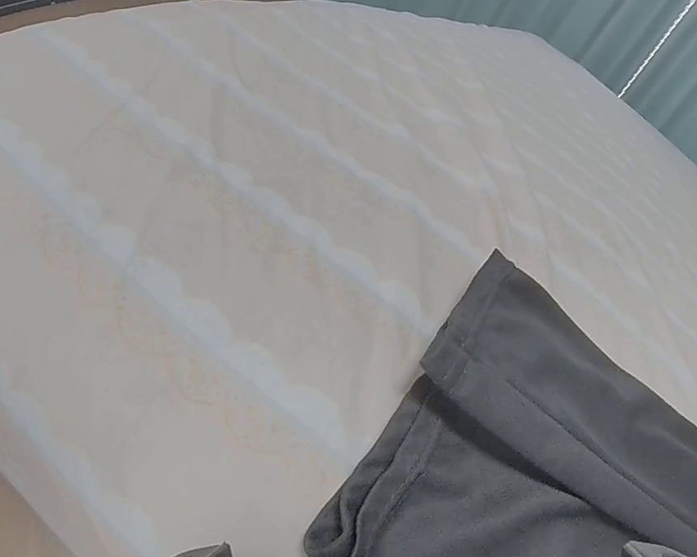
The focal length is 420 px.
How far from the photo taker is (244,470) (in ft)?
0.46

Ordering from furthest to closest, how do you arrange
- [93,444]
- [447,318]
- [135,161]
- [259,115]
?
[259,115] > [135,161] > [447,318] > [93,444]

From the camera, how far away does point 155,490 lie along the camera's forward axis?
130mm

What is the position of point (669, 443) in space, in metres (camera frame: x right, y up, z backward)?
(0.184, -0.091, -0.188)

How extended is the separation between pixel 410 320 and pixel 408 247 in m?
0.05

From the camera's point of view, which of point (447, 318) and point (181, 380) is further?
point (447, 318)

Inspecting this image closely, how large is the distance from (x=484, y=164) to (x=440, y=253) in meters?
0.15

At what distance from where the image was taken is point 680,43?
1.12 m

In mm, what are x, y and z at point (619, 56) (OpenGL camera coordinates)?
(936, 856, -1288)

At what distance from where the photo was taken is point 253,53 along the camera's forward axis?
0.35 meters

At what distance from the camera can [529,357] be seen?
18.3 cm

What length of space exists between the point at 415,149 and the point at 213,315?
0.708 feet

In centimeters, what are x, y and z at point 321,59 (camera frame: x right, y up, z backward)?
(-2.9, 20.4, -38.6)

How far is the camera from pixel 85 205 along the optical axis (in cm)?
19.2

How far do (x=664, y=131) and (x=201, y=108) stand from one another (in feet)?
5.45

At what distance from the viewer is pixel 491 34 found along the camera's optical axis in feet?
2.84

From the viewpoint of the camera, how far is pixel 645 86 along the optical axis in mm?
1261

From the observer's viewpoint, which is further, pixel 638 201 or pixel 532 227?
pixel 638 201

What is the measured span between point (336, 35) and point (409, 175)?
261mm

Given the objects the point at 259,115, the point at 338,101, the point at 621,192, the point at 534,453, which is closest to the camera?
the point at 534,453

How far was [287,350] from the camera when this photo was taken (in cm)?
17.2

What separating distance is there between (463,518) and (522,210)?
253mm

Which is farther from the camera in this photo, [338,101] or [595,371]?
[338,101]
